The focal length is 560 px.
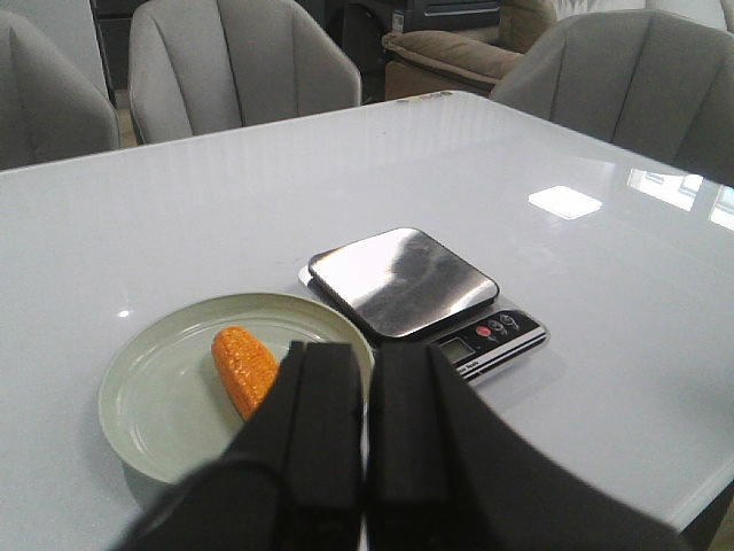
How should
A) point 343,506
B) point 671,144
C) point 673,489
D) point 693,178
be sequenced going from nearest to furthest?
point 343,506
point 673,489
point 693,178
point 671,144

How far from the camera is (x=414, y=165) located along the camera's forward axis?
2.711ft

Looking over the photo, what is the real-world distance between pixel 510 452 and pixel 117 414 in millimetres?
382

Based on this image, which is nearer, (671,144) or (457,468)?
(457,468)

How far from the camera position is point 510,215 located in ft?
2.32

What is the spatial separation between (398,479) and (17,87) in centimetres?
110.5

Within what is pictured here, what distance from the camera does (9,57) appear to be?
0.94 m

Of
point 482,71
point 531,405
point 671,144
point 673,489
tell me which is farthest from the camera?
point 482,71

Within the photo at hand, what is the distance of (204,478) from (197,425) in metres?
0.36

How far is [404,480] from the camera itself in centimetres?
7.6

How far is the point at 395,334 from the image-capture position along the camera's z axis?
444 mm

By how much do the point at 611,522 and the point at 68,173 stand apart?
0.83 metres

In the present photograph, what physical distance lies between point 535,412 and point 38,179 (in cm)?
67.8

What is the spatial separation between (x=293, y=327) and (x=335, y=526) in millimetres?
423

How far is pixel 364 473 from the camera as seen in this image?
0.08 m

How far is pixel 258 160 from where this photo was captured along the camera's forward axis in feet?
2.70

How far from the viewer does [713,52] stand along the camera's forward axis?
98.7 centimetres

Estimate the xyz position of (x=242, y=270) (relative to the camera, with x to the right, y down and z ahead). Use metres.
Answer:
(-0.130, 0.021, 0.581)

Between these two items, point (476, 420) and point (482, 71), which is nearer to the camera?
point (476, 420)

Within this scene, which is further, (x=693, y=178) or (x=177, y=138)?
(x=177, y=138)

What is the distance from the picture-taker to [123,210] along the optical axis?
68.4 centimetres

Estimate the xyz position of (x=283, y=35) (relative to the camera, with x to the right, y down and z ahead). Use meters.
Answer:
(-0.180, -0.458, 1.206)

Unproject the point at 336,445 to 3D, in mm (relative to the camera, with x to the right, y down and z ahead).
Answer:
(-4, 28, 80)
